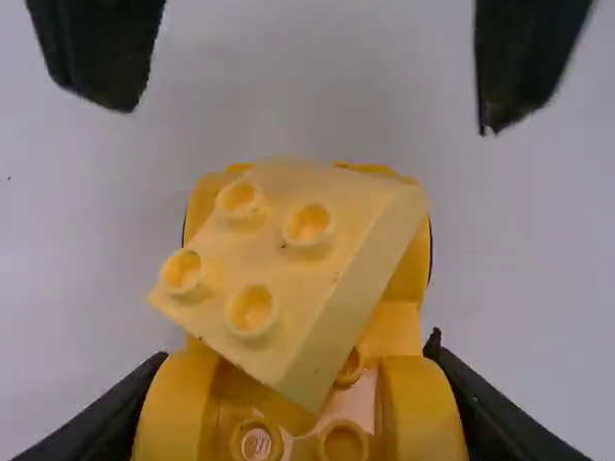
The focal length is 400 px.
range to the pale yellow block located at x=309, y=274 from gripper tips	40 mm
